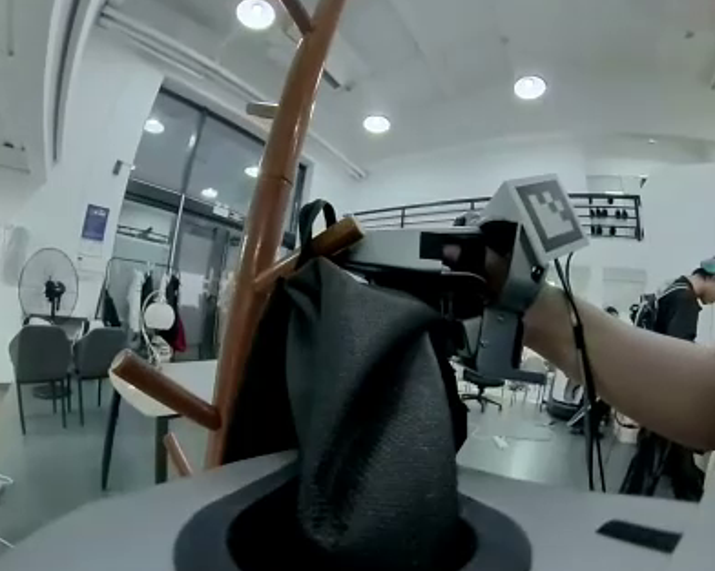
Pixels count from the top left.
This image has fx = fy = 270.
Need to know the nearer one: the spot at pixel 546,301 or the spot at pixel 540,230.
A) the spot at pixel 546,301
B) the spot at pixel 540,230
B

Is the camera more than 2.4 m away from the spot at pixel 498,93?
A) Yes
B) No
A

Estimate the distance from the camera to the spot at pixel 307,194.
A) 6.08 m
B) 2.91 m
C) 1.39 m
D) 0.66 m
A

